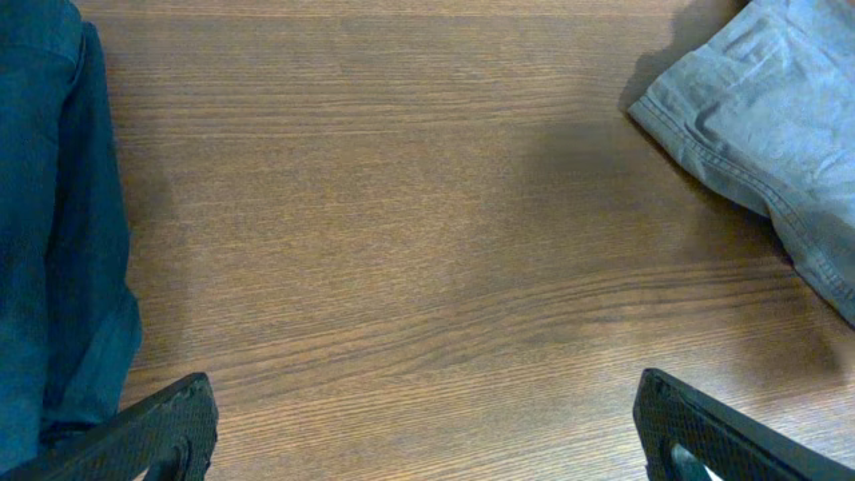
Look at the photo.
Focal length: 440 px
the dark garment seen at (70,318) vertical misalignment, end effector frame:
5.8cm down
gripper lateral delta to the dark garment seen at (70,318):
18.0cm left
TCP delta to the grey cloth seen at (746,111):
26.7cm right, then 1.1cm up, then 30.3cm forward
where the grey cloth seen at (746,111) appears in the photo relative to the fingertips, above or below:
above
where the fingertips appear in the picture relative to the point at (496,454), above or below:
above
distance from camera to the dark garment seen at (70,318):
21.6cm
